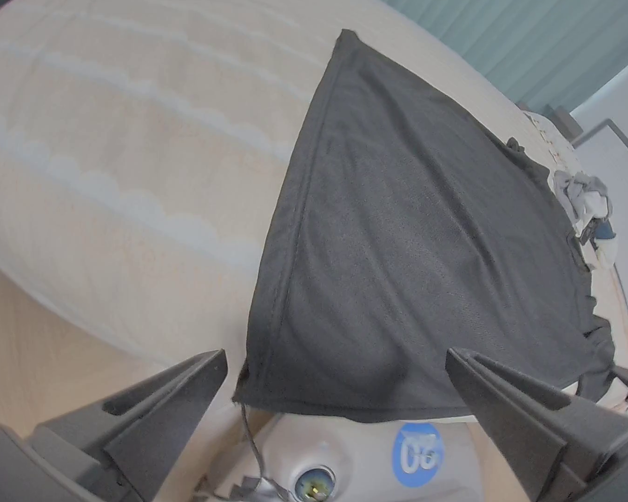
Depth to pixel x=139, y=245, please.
About 10.1 cm.
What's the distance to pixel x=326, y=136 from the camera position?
About 16.7 cm.
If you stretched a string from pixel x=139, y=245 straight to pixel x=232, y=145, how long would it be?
About 7.9 cm.
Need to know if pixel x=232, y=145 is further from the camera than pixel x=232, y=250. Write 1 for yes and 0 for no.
1
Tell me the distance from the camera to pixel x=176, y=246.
About 10.7 cm.
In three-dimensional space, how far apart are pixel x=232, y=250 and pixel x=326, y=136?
About 10.9 cm.
